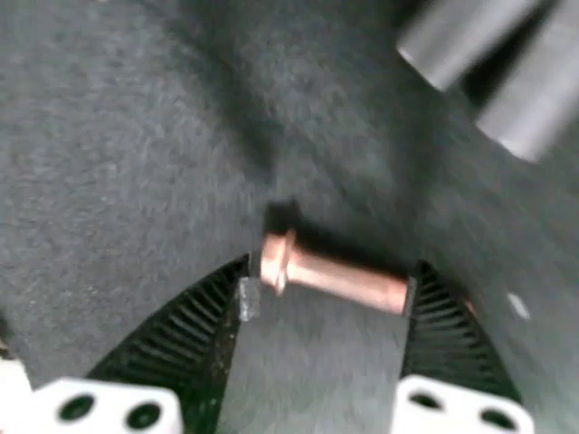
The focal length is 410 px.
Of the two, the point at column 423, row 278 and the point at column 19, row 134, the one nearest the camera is the point at column 423, row 278.
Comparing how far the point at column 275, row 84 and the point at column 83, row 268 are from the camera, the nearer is the point at column 275, row 84.
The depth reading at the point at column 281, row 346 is 7.0 inches.
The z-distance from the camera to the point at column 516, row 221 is 4.9 inches.
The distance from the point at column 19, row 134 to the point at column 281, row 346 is 5.1 inches.
